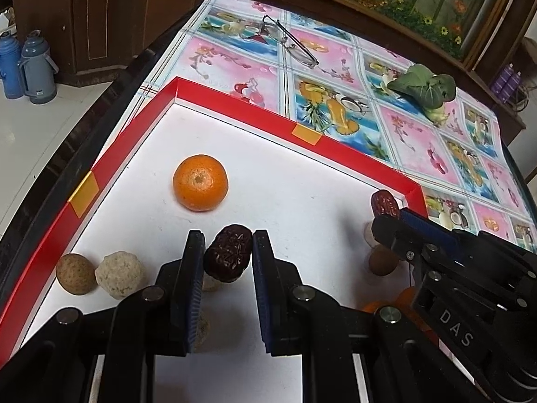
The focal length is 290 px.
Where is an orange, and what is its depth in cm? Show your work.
Location: (201, 182)
Opposite edges: (193, 156), (207, 210)
Size in the image = sqrt((207 - 193)^2 + (210 - 156)^2) = 56 px
Physical size ≈ 3.4 cm
Distance = focal length * physical size / size in the image = 290 * 3.4 / 56 = 17.6 cm
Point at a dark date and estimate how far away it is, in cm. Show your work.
Location: (226, 257)
Opposite edges: (213, 241), (248, 265)
Size in the image = sqrt((248 - 213)^2 + (265 - 241)^2) = 42 px
Physical size ≈ 1.7 cm
Distance = focal length * physical size / size in the image = 290 * 1.7 / 42 = 11.7 cm
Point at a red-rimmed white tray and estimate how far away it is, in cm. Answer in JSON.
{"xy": [296, 184], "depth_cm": 22.2}
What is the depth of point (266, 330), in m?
0.069
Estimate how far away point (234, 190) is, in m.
0.202
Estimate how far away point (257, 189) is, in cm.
20.8
